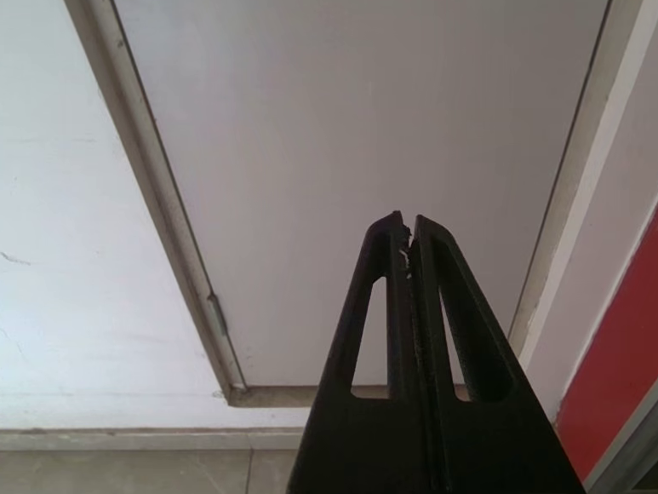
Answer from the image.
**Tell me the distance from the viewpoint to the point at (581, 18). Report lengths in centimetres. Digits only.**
51.7

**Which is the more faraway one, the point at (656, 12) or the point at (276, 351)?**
point at (276, 351)

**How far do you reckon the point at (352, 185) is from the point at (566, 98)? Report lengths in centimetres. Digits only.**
25.3

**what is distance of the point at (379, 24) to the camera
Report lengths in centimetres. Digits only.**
52.5

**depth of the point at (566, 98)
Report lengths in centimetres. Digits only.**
57.6

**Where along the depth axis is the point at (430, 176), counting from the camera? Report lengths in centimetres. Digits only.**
65.0

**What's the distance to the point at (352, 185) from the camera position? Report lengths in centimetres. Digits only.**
66.1

